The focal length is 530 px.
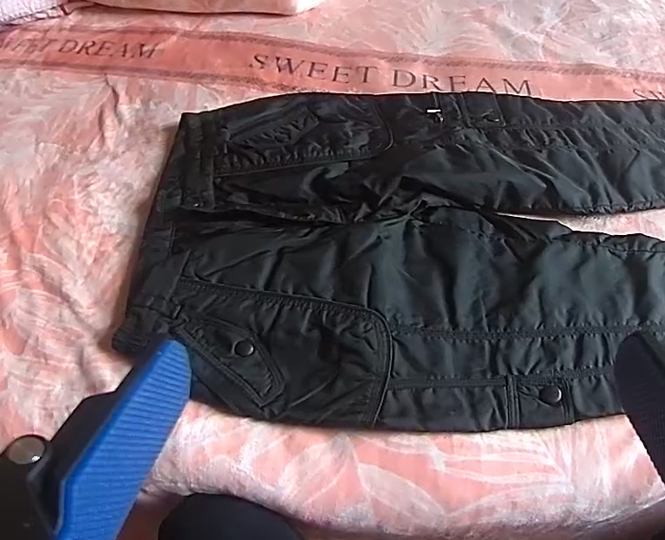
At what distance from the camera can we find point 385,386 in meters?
0.447

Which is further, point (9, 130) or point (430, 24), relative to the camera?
point (430, 24)

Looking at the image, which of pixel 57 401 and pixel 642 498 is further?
pixel 57 401

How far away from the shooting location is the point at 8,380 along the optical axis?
1.528ft

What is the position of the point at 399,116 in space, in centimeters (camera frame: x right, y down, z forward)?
(8.2, -19.0, 63.8)

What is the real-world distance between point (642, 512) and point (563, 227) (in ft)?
1.042

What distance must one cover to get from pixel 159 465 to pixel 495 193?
42.9 cm

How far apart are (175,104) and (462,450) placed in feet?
1.876

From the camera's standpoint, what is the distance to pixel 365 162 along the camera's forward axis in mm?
577

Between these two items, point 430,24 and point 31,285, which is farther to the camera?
point 430,24

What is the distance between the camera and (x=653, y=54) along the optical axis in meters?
0.759

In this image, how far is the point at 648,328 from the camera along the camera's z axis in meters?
0.461

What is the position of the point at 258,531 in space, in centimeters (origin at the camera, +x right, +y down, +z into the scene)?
(-6.3, 21.1, 38.8)

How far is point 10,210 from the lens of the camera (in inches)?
23.13

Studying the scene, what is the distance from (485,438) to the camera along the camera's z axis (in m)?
0.422

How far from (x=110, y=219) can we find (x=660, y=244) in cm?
62.9

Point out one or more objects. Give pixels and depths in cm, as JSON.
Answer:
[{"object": "pants", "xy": [488, 287], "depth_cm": 50.5}]

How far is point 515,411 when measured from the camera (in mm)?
429
